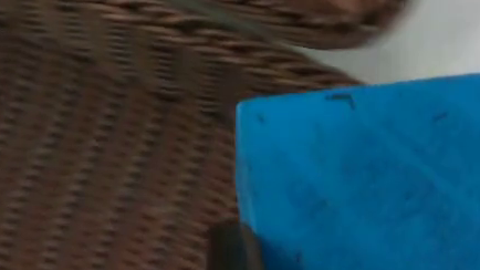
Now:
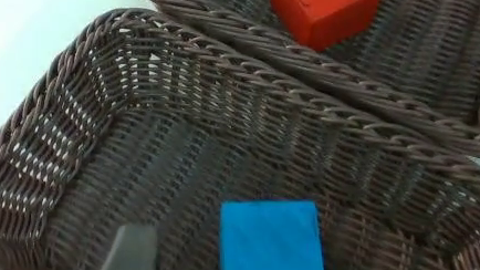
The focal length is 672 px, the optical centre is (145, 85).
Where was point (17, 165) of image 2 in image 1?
out of view
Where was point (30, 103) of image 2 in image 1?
out of view
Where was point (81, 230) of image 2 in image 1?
out of view
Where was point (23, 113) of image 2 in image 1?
out of view
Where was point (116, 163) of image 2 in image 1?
out of view
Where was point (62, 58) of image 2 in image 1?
out of view
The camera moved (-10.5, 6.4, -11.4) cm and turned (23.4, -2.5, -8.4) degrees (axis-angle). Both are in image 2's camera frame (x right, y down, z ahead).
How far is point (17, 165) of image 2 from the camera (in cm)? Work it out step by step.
Same point in image 1: out of view, so can't triangulate
Estimated depth ≈ 39.5 cm
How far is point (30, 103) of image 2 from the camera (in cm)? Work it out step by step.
Same point in image 1: out of view, so can't triangulate
Estimated depth ≈ 39.8 cm
